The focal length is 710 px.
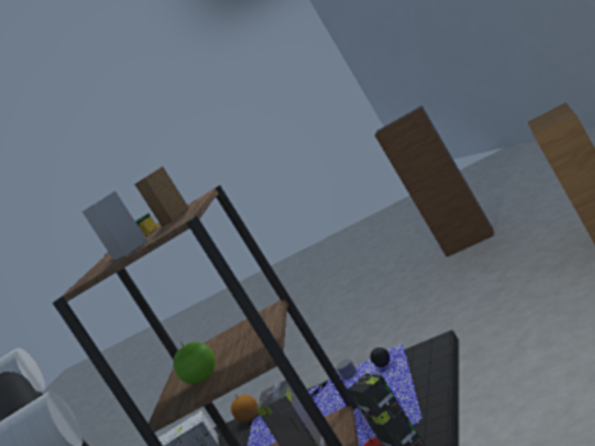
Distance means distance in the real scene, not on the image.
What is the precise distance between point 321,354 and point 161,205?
45.0 cm

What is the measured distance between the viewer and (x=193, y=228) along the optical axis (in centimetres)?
105.9

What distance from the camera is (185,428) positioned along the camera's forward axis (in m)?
1.625

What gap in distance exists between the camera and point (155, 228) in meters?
1.261

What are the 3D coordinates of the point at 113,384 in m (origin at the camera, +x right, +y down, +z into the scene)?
(-0.293, 0.257, 1.113)

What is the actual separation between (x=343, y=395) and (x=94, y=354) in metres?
0.542

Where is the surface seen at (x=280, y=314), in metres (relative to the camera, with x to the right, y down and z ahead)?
(-0.033, 0.169, 1.313)

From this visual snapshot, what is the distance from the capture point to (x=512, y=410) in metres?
2.443

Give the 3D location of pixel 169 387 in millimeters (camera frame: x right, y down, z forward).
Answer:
(-232, 298, 1277)

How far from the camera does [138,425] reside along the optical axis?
1127 mm

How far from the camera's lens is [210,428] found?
1.648 metres

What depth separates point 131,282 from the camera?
1.392 metres

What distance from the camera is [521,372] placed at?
262.4cm

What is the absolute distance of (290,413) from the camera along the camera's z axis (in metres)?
1.302
